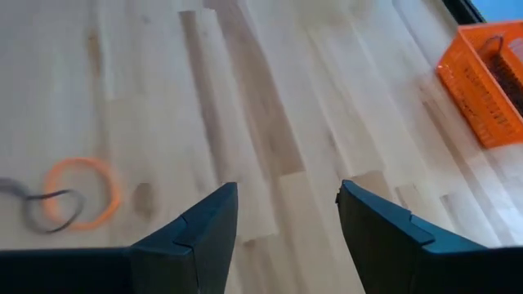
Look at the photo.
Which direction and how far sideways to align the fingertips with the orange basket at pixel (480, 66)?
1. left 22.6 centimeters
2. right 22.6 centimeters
2
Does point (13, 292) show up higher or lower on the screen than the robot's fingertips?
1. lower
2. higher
1
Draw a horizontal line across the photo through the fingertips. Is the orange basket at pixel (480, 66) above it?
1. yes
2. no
1
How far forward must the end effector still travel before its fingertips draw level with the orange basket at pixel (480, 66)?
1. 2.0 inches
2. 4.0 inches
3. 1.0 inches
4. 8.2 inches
4
